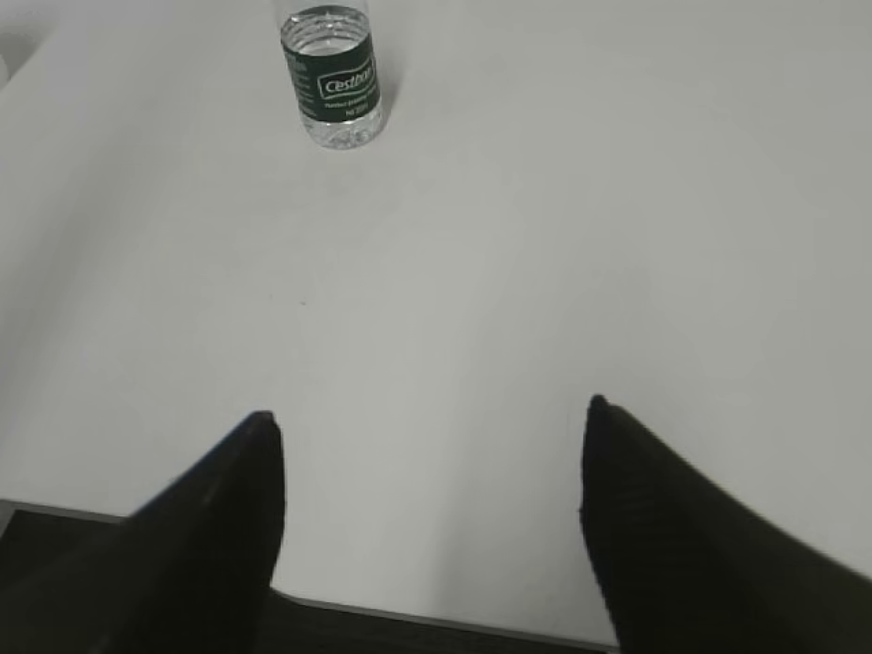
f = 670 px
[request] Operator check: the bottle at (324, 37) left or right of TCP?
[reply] Left
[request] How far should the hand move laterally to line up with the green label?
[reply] 5.7 centimeters to the left
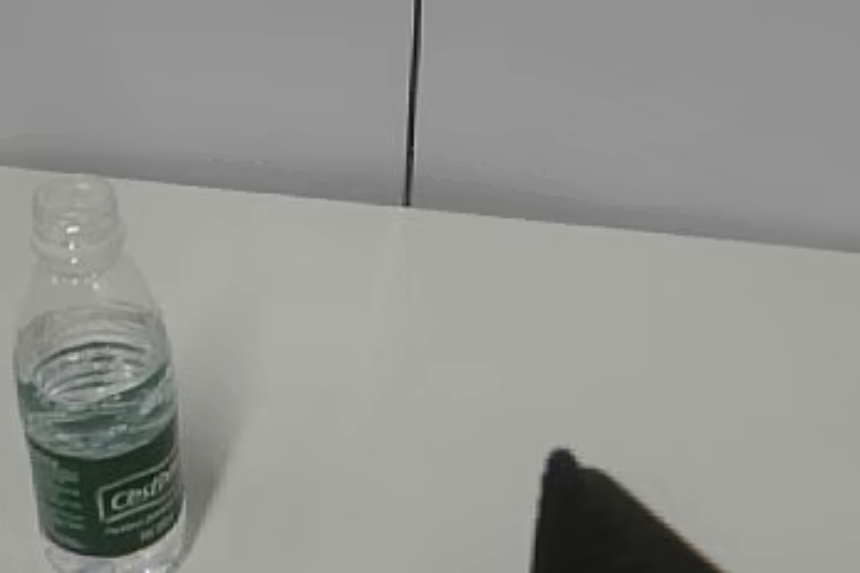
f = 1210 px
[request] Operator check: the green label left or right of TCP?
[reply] Left
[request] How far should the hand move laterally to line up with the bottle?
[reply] 5.6 centimeters to the left
